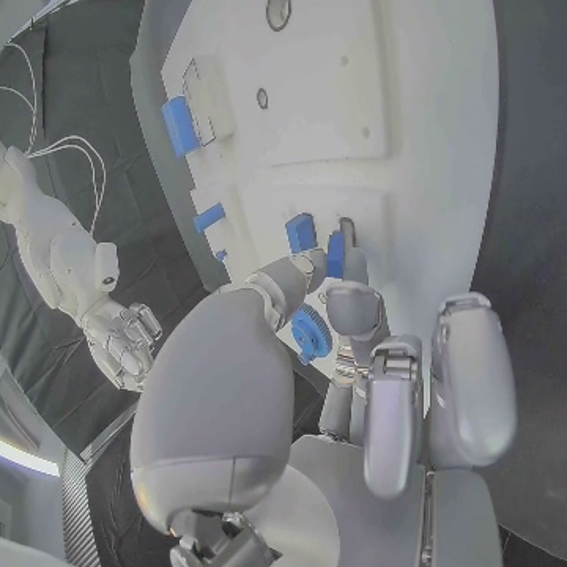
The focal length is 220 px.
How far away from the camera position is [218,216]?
26.4 centimetres

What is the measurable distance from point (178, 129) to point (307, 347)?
274 millimetres

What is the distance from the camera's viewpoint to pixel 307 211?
0.16m

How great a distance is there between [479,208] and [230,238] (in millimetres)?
277

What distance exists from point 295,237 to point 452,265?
103 millimetres

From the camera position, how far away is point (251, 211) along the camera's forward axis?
0.24 metres

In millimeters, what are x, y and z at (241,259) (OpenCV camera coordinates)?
(-59, -28, 300)

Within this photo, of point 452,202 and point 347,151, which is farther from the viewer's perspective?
point 347,151

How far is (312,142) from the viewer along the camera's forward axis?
122 millimetres

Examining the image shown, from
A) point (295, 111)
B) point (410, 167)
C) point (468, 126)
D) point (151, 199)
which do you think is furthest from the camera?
point (151, 199)

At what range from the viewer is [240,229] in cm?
26.2

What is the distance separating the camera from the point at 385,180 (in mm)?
104

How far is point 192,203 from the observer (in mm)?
425

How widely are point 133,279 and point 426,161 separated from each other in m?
1.25

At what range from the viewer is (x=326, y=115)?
0.349 feet

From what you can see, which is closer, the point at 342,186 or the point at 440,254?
the point at 440,254

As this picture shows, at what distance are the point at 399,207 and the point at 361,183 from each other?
25 millimetres

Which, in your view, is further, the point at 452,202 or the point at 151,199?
the point at 151,199

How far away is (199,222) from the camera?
0.25 m

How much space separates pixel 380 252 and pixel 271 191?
0.11 metres

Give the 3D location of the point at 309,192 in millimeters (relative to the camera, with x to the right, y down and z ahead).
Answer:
(18, -52, 147)

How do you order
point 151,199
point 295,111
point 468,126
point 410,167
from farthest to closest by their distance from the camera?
point 151,199
point 295,111
point 410,167
point 468,126

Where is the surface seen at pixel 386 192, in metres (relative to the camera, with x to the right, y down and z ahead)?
(0.056, -0.042, 0.106)
